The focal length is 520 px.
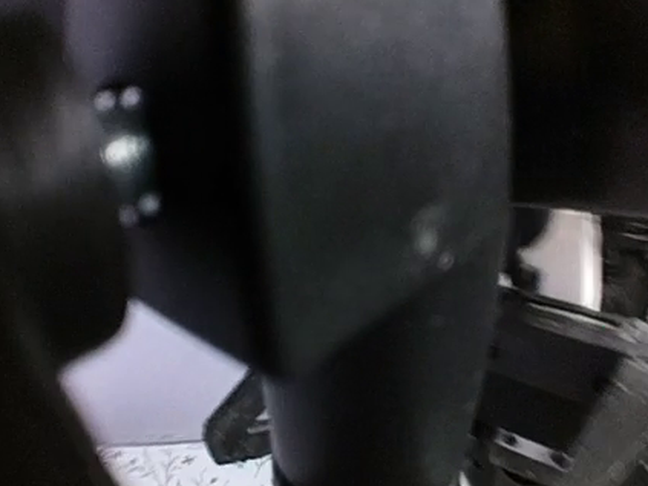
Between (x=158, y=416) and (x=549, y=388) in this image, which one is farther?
(x=158, y=416)

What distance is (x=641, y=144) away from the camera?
0.216ft

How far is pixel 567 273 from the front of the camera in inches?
6.85

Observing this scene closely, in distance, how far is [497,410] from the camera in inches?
6.76

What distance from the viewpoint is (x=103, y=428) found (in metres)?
0.582

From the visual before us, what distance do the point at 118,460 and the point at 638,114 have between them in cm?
60.5

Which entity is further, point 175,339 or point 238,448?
point 175,339

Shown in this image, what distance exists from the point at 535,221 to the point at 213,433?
121 millimetres

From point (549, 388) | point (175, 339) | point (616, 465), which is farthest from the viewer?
point (175, 339)

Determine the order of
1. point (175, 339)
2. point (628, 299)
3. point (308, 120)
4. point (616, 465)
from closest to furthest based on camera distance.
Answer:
1. point (308, 120)
2. point (616, 465)
3. point (628, 299)
4. point (175, 339)

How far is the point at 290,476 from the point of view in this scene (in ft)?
0.241

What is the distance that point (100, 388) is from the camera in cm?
56.7

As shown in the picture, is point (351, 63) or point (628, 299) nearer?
point (351, 63)

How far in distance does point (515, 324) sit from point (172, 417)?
53.6 cm

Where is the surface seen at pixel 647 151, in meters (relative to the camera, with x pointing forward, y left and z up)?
(0.066, -0.047, 0.014)

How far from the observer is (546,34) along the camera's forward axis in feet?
0.213

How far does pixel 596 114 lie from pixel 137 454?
0.598 meters

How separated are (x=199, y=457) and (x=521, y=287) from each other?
0.485m

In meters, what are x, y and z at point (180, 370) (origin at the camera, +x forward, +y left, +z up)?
(0.577, 0.167, -0.146)

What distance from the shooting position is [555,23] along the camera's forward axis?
63 millimetres

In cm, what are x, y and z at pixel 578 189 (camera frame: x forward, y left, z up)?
(7.3, -3.9, 0.8)

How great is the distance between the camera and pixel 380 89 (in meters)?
0.043
